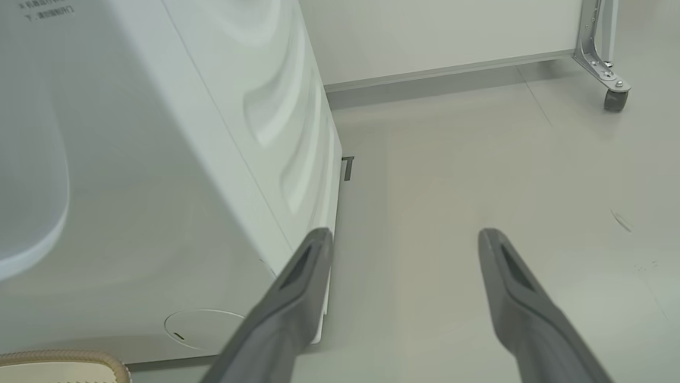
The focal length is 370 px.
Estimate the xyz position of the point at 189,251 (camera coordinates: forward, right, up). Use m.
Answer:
(0.341, -0.132, -0.054)

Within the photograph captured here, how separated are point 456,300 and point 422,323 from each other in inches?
2.21

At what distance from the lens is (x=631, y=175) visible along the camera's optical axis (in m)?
0.548

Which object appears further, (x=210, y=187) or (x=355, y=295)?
(x=355, y=295)

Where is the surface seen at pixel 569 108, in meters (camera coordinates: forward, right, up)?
(0.735, 0.478, 0.177)

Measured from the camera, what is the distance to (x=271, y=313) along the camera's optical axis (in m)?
0.080

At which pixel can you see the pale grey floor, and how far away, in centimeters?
[588, 274], 43.5 centimeters

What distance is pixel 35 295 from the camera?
388 mm

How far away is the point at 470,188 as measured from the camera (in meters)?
0.626

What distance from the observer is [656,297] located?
0.384 metres

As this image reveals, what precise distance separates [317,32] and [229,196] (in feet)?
1.946

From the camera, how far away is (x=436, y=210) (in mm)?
606

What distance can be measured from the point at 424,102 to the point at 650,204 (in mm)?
540

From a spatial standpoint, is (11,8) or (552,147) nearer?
(11,8)

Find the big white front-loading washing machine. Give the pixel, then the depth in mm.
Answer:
(133, 121), 266 mm

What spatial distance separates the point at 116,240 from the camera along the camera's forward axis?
1.100ft

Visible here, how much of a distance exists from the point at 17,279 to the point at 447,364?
17.47 inches

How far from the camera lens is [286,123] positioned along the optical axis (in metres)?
0.485
